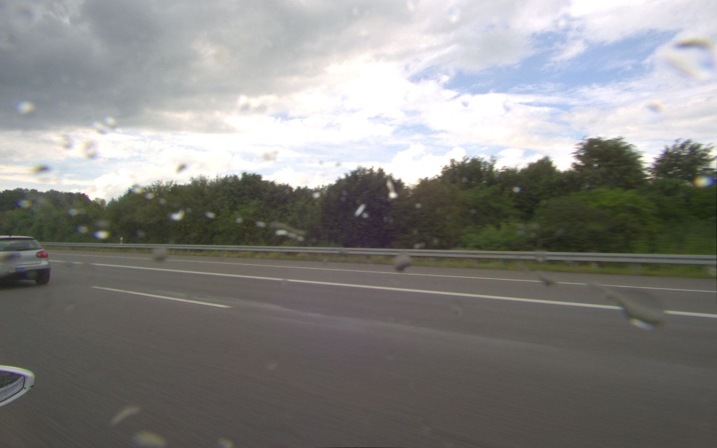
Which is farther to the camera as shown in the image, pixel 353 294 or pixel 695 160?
pixel 695 160

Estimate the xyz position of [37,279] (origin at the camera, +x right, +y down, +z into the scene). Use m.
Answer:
(-8.87, 1.29, 10.13)

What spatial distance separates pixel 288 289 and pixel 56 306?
196 inches

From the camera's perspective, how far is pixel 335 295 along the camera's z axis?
8.98 metres

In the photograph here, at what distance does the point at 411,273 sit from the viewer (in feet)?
45.8

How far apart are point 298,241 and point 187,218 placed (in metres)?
17.6

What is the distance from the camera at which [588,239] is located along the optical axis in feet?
73.0

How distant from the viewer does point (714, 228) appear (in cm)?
2244

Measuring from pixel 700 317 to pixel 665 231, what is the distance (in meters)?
22.1

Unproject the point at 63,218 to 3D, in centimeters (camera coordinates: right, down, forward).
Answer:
(-5113, -196, 6343)

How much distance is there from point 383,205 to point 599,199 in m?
16.2

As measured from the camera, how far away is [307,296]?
29.0 ft

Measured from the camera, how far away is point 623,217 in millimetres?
24187

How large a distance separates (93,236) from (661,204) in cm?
6891

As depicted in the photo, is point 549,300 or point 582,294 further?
point 582,294

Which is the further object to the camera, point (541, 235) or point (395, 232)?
point (395, 232)

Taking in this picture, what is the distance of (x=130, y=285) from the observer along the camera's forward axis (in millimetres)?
10987

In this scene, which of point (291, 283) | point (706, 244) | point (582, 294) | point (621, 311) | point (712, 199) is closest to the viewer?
point (621, 311)

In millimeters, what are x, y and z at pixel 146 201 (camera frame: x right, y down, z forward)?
(-27829, -3676, 47954)

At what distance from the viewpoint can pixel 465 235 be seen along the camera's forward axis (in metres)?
27.4

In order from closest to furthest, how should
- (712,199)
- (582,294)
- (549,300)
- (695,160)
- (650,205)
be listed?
(549,300)
(582,294)
(650,205)
(712,199)
(695,160)

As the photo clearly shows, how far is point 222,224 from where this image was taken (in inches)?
1600

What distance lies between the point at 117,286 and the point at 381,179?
77.1ft
